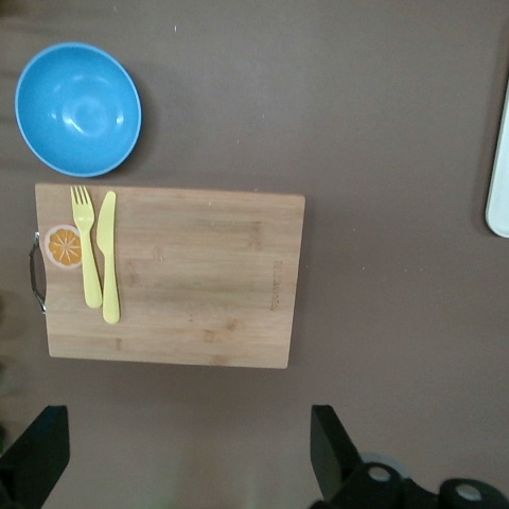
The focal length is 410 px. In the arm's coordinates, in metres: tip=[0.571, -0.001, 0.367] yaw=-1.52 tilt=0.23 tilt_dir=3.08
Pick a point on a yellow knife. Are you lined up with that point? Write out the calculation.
Yellow knife: pixel (105, 217)
Where the gripper would land: (215, 217)
Gap right in the image ≈ -0.135 m
Gap up in the image ≈ 0.002 m
Image right, in the arm's axes = (cos(yaw), sin(yaw)) = (cos(-1.52), sin(-1.52)) = (0.051, -0.999)
Image up, in the arm's axes = (-sin(yaw), cos(yaw)) = (0.999, 0.051)
Move = gap right · image right + gap up · image up = -0.135 · (0.051, -0.999) + 0.002 · (0.999, 0.051) = (-0.005, 0.135) m
Goal = tip + move = (0.571, -0.001) + (-0.005, 0.135) = (0.566, 0.134) m
Distance to move = √((-0.005)² + 0.135²) = 0.135 m
Lined up (within 0.02 m)? 0.135 ≥ 0.02, so no
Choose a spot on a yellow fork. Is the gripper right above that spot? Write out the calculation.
Yellow fork: pixel (82, 206)
Where the gripper would land: (215, 217)
Gap right in the image ≈ -0.161 m
Gap up in the image ≈ 0.017 m
Image right, in the arm's axes = (cos(yaw), sin(yaw)) = (cos(-1.52), sin(-1.52)) = (0.051, -0.999)
Image up, in the arm's axes = (-sin(yaw), cos(yaw)) = (0.999, 0.051)
Move = gap right · image right + gap up · image up = -0.161 · (0.051, -0.999) + 0.017 · (0.999, 0.051) = (0.009, 0.162) m
Goal = tip + move = (0.571, -0.001) + (0.009, 0.162) = (0.580, 0.161) m
Distance to move = √(0.009² + 0.162²) = 0.162 m
Lined up (within 0.02 m)? 0.162 ≥ 0.02, so no
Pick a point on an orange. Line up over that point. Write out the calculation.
Orange: pixel (63, 241)
Where the gripper would land: (215, 217)
Gap right in the image ≈ -0.191 m
Gap up in the image ≈ -0.026 m
Image right, in the arm's axes = (cos(yaw), sin(yaw)) = (cos(-1.52), sin(-1.52)) = (0.051, -0.999)
Image up, in the arm's axes = (-sin(yaw), cos(yaw)) = (0.999, 0.051)
Move = gap right · image right + gap up · image up = -0.191 · (0.051, -0.999) + (-0.026) · (0.999, 0.051) = (-0.036, 0.189) m
Goal = tip + move = (0.571, -0.001) + (-0.036, 0.189) = (0.535, 0.188) m
Distance to move = √((-0.036)² + 0.189²) = 0.192 m
Lined up before moving (within 0.02 m)? 0.192 ≥ 0.02, so no
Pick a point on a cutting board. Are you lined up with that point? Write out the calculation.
Cutting board: pixel (207, 259)
Where the gripper would land: (215, 217)
Gap right in the image ≈ -0.011 m
Gap up in the image ≈ -0.053 m
Image right, in the arm's axes = (cos(yaw), sin(yaw)) = (cos(-1.52), sin(-1.52)) = (0.051, -0.999)
Image up, in the arm's axes = (-sin(yaw), cos(yaw)) = (0.999, 0.051)
Move = gap right · image right + gap up · image up = -0.011 · (0.051, -0.999) + (-0.053) · (0.999, 0.051) = (-0.054, 0.008) m
Goal = tip + move = (0.571, -0.001) + (-0.054, 0.008) = (0.517, 0.007) m
Distance to move = √((-0.054)² + 0.008²) = 0.055 m
Lined up (within 0.02 m)? 0.055 ≥ 0.02, so no
